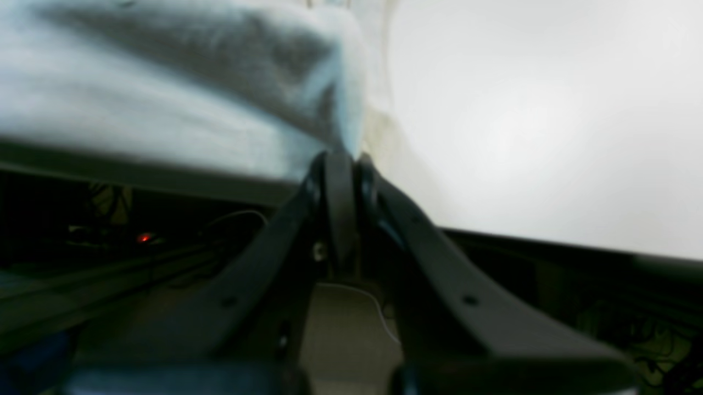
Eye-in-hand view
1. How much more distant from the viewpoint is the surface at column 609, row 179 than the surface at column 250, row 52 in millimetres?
32 millimeters.
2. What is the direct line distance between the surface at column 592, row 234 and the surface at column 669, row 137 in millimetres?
73 millimeters.
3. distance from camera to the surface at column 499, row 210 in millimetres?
157 millimeters.
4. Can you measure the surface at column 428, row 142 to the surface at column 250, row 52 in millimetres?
95 millimeters.
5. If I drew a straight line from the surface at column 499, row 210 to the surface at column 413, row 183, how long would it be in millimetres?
48 millimeters.
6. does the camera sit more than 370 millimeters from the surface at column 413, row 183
No.
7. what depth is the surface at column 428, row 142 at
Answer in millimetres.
157 millimeters.
